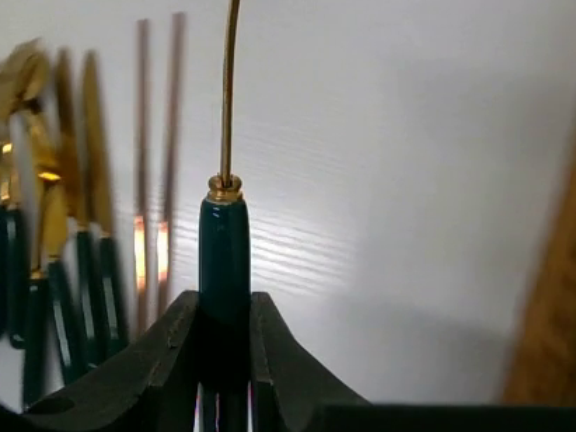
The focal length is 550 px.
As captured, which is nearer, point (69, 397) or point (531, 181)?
point (69, 397)

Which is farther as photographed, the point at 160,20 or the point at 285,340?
the point at 160,20

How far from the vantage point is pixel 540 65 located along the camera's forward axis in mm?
278

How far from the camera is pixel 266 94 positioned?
11.93 inches

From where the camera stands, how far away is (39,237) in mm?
314

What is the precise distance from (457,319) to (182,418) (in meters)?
0.202

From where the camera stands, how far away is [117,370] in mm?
87

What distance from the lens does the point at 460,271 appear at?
275 mm

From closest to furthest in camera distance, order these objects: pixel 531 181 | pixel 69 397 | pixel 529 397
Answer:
pixel 69 397
pixel 529 397
pixel 531 181

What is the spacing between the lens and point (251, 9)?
31.0cm

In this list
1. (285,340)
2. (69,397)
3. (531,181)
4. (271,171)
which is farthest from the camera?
(271,171)

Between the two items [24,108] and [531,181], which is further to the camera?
[24,108]

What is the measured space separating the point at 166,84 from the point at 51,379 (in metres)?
0.184

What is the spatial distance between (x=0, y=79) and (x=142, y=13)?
0.315 feet

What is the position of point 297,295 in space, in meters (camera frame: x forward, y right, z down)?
(0.288, 0.005, 0.041)

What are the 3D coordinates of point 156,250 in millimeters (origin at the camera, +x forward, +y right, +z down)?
(306, -74, 19)

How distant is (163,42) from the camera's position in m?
0.319

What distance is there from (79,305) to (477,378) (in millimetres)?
217

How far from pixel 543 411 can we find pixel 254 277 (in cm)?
26.2

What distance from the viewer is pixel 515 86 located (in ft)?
0.916

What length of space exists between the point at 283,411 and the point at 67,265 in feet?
0.905

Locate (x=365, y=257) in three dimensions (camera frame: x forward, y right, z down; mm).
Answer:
(284, 39, 21)

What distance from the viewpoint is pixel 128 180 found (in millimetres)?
314
